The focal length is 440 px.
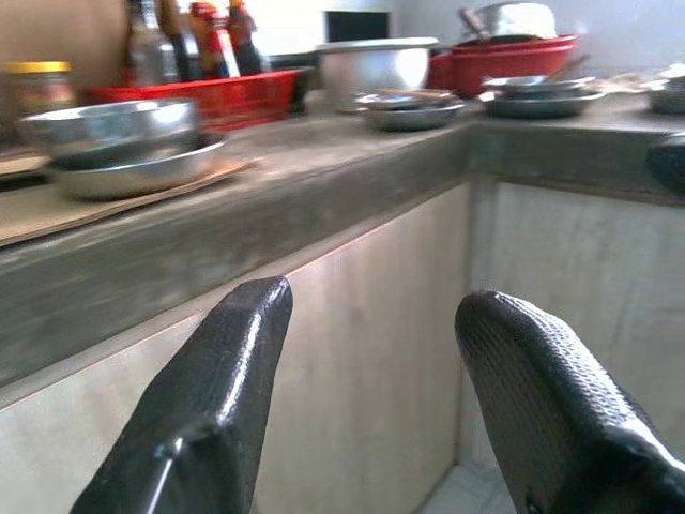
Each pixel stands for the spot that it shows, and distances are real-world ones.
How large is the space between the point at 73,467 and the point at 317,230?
0.287m

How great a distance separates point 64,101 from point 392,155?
0.514 m

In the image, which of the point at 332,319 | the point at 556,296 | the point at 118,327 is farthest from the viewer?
the point at 556,296

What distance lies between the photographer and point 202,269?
14.41 inches

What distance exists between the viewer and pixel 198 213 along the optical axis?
0.350m

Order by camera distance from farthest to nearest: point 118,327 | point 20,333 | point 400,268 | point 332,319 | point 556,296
point 556,296 > point 400,268 > point 332,319 > point 118,327 > point 20,333

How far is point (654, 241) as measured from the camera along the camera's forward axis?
569mm

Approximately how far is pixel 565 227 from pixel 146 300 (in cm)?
56.9

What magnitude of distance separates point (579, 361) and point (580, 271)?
662mm

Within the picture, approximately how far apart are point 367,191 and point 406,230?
105mm

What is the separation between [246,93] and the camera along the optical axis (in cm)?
74.2

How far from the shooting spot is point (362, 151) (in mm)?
510

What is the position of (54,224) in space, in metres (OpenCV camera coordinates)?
(-0.201, -0.022, 0.300)

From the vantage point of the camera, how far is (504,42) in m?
0.872

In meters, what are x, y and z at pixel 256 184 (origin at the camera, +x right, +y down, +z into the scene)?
(-0.081, -0.066, 0.398)

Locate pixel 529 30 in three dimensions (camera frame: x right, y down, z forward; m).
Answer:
(0.367, -0.453, 0.869)

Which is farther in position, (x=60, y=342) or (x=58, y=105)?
(x=58, y=105)

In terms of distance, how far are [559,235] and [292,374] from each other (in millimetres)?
442

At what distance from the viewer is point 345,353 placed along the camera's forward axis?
0.549 metres

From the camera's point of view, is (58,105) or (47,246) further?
(58,105)

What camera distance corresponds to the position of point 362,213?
50.4 centimetres

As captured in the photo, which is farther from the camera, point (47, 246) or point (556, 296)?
point (556, 296)

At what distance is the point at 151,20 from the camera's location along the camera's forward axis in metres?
0.635
